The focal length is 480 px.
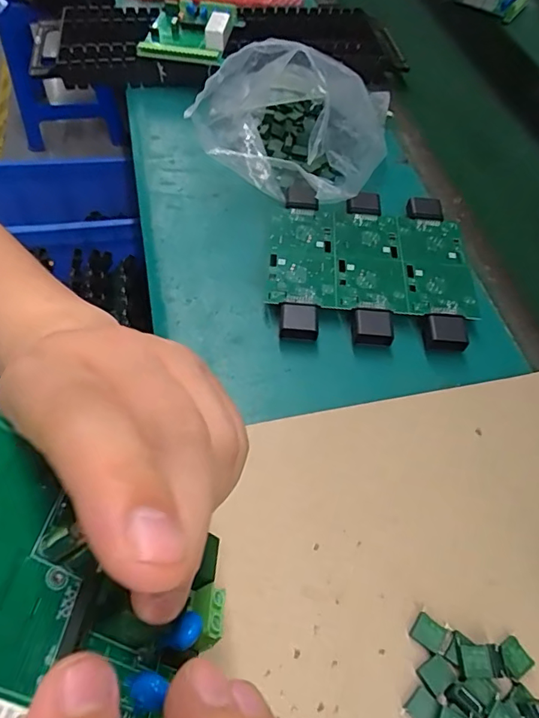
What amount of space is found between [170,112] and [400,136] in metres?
0.27

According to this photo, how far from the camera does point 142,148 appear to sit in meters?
0.53

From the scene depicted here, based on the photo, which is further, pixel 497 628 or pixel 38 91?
pixel 38 91

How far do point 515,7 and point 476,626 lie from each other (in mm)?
876

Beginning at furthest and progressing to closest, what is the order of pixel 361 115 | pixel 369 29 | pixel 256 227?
pixel 369 29
pixel 361 115
pixel 256 227

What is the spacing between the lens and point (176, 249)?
0.45 meters

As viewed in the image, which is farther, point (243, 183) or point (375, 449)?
point (243, 183)

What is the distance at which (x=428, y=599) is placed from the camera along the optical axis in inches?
11.75

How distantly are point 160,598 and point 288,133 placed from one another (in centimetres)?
49.5

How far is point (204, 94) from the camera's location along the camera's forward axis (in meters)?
0.41

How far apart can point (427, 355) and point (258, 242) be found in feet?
0.59

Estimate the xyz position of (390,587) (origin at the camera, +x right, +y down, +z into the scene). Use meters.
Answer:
(0.076, 0.144, 0.300)

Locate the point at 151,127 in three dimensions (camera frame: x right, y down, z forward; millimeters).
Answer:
(-136, -267, 550)

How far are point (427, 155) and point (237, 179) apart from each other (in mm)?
233

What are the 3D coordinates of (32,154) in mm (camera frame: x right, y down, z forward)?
(-855, -740, 1725)

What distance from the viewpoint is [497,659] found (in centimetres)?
27.2

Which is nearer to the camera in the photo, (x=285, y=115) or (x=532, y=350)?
(x=532, y=350)

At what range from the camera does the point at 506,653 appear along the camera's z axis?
0.28m

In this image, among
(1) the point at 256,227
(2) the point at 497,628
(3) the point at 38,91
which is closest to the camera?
(2) the point at 497,628

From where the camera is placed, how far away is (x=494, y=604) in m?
0.30

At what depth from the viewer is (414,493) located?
0.33 metres

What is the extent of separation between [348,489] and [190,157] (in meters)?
0.38

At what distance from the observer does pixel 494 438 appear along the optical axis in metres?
0.36
